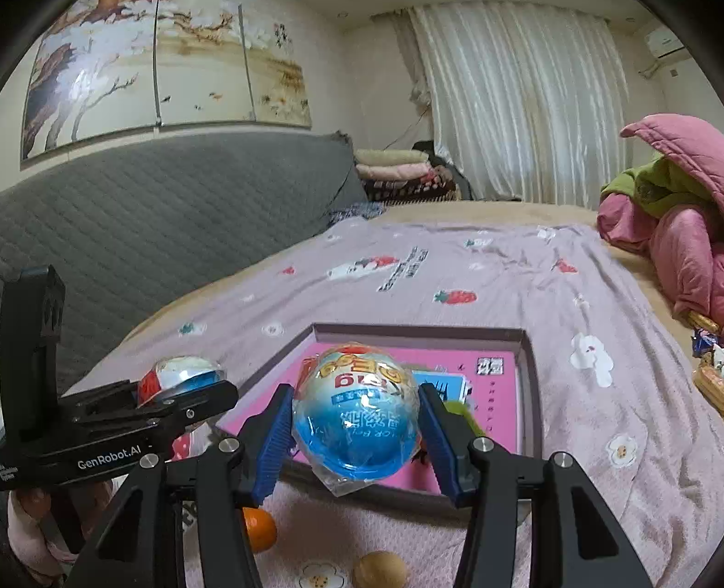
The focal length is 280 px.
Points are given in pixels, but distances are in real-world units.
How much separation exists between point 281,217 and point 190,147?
1.678 feet

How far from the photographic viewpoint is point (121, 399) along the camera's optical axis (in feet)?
0.456

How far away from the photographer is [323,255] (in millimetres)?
818

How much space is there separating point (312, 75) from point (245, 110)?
3.094ft

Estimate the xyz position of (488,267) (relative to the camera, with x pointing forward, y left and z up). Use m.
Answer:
(0.571, -0.274, 0.060)

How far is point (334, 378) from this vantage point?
3.82 inches

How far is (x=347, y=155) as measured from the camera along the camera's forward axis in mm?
1776

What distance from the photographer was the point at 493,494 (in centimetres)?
4.9

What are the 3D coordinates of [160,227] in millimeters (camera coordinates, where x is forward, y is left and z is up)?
(685, 606, 216)

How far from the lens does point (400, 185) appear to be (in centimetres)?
186.9

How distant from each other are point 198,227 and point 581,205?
2993 mm

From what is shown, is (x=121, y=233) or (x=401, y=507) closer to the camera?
(x=401, y=507)

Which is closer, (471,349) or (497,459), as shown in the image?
(497,459)

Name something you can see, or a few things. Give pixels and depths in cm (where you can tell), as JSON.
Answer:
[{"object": "tan ball", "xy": [380, 578]}, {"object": "grey quilted headboard", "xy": [153, 216], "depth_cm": 66.4}, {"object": "wrapped blue-and-white toy egg", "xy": [356, 414], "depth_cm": 8.7}]

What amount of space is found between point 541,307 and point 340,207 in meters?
1.386

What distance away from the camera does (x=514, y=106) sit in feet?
6.323

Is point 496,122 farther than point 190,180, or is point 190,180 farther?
point 496,122

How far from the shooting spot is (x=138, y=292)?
23.94 inches
